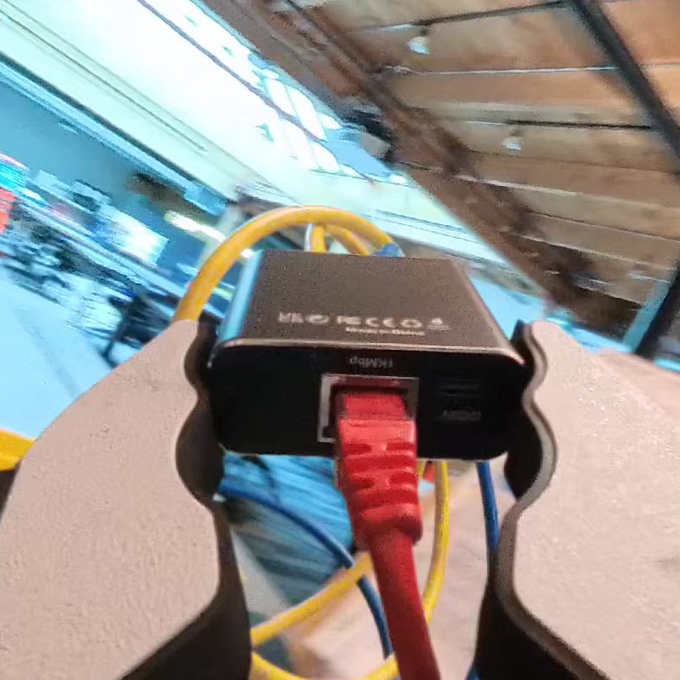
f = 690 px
> Can you tell how far the spot at pixel (224,395) is from the camera?
Roughly 11.3 cm.
> Depth reading at the spot at pixel (524,587)?
Roughly 7.3 cm.
> Could you check which is nearer to the camera, the spot at pixel (386,374) or the spot at pixel (508,38)?
The spot at pixel (386,374).
> What's the range from the camera to the spot at pixel (76,354)?
Roughly 167.7 cm.
> depth of the spot at pixel (201,420)
Roughly 10.1 cm.
> The spot at pixel (201,420) and the spot at pixel (333,625): distance?
Roughly 52.8 cm.
> Looking at this photo, what's the depth of the spot at pixel (333,625)?
Roughly 57.4 cm.
